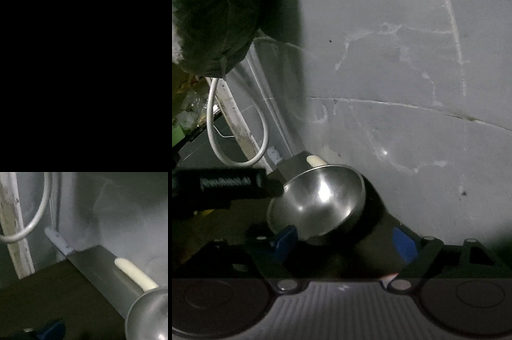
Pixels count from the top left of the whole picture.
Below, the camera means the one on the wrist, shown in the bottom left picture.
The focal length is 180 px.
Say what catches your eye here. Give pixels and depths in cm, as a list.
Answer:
- steel bowl (160,324): 19.0 cm
- dark tabletop (57,299): 26.8 cm
- white post (8,206): 48.5 cm

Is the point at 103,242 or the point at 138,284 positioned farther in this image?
the point at 103,242

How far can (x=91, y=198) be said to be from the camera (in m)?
0.346

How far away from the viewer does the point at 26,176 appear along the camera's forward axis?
1.476ft

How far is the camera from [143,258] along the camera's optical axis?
28.2 centimetres

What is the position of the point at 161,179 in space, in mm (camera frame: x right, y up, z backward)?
(92, 100, -203)

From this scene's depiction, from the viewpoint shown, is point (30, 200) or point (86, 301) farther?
point (30, 200)

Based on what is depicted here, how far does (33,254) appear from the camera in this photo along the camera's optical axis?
600 mm

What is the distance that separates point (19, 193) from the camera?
473mm

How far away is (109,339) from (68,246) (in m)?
0.196

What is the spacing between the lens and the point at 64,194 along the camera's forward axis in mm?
439

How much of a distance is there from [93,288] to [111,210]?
136 mm

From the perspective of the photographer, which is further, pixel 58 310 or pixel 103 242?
pixel 103 242

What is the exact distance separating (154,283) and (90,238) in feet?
0.604

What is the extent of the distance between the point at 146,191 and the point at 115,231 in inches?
4.06

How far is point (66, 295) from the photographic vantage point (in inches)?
10.83

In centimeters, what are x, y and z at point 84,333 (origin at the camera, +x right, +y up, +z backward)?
(-0.2, -9.9, -22.0)

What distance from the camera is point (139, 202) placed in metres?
0.248
